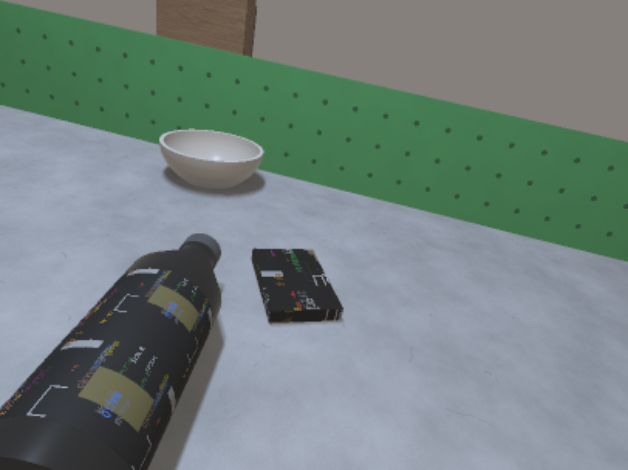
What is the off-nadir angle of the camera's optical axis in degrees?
63 degrees
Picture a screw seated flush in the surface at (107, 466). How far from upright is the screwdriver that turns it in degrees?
50 degrees
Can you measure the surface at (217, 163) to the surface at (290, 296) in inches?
9 inches
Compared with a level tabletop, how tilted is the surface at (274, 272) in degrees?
0 degrees
